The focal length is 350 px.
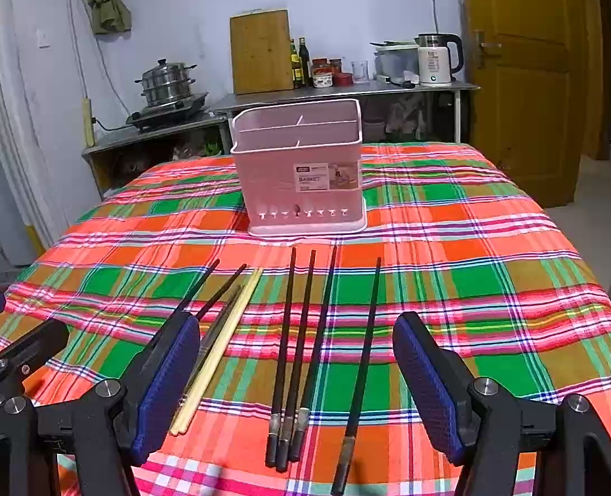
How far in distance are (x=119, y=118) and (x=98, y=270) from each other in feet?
5.462

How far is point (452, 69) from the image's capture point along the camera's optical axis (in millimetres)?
1262

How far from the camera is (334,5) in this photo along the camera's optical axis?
147.5 centimetres

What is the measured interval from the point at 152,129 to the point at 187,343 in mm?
1529

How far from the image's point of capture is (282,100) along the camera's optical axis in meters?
1.337

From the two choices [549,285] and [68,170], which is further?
[68,170]

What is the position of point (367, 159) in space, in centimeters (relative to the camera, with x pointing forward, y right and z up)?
(62.4, 11.6, 16.4)

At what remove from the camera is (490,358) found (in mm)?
225

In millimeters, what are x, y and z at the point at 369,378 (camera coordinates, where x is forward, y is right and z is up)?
(233, 46, -94)

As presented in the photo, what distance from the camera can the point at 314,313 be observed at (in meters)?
0.298

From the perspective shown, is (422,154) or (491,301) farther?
(422,154)

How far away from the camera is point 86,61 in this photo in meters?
1.265

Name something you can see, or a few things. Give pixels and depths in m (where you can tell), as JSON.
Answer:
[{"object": "pink utensil basket", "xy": [300, 168], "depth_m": 0.371}, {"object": "plaid tablecloth", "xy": [464, 281], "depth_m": 0.299}, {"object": "yellow door", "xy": [515, 23], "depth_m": 1.178}, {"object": "steamer pot", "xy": [167, 82], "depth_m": 1.380}, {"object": "steel counter", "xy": [341, 93]}, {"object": "kettle", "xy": [436, 59], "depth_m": 1.224}]

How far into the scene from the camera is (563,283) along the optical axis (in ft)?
0.862

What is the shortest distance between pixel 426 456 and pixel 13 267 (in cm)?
245.9

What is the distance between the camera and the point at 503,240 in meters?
0.339

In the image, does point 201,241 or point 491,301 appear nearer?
point 491,301

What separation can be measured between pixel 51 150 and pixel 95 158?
0.934 ft
